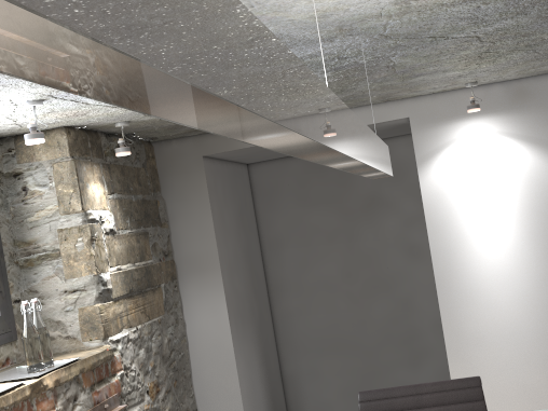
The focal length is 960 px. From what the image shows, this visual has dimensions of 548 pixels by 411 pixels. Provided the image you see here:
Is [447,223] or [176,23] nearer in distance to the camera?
[176,23]

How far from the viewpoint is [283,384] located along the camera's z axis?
726 centimetres

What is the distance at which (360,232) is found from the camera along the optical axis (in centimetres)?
715

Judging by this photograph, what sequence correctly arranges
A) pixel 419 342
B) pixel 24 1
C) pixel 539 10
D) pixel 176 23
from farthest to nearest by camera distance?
1. pixel 419 342
2. pixel 539 10
3. pixel 176 23
4. pixel 24 1

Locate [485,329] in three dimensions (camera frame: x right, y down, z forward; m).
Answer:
(1.27, 0.74, 5.66)

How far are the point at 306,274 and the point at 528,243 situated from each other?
2.07m

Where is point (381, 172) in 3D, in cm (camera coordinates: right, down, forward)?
(33, -10, 290)

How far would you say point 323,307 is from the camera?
7.20 metres

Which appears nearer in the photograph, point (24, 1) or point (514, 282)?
point (24, 1)

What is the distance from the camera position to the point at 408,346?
7089 mm

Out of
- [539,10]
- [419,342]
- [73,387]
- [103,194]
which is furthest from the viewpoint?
[419,342]

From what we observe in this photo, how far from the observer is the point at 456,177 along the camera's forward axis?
5.68 m

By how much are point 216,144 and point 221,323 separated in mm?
1107

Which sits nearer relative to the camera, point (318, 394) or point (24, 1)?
point (24, 1)

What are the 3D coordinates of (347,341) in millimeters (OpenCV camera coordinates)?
(558, 1025, 7168)

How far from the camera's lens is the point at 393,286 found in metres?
7.11

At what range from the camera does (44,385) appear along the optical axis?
3.85m

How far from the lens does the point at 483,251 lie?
565 centimetres

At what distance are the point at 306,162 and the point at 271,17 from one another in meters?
4.27

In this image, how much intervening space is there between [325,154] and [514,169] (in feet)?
13.6

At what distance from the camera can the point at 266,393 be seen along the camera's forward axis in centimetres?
666

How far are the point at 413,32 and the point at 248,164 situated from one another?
149 inches

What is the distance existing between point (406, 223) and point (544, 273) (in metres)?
1.64
